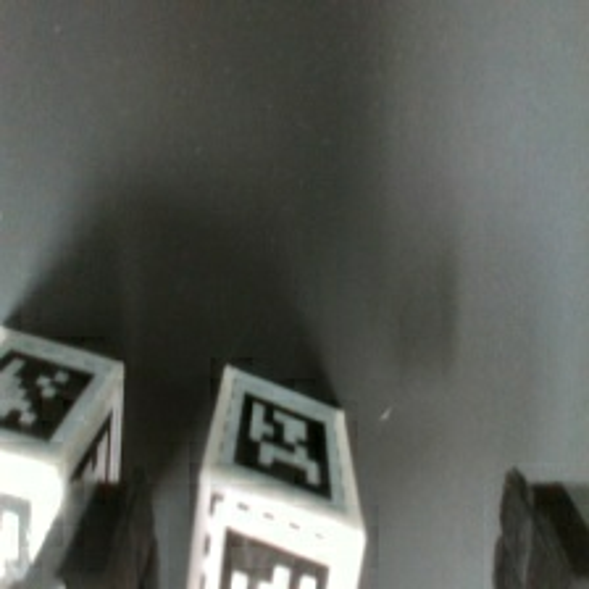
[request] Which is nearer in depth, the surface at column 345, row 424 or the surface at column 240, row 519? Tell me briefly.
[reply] The surface at column 240, row 519, I think.
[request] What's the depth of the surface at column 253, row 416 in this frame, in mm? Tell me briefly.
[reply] 89 mm from the camera.
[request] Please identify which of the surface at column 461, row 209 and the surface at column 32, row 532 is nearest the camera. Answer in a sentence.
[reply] The surface at column 32, row 532 is closest.
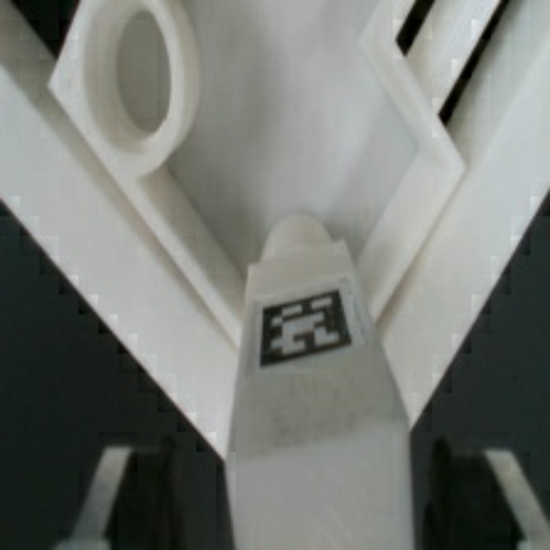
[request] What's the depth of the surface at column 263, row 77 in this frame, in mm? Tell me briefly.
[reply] 138 mm from the camera.
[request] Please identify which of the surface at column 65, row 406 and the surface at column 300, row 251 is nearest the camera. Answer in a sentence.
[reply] The surface at column 300, row 251 is closest.
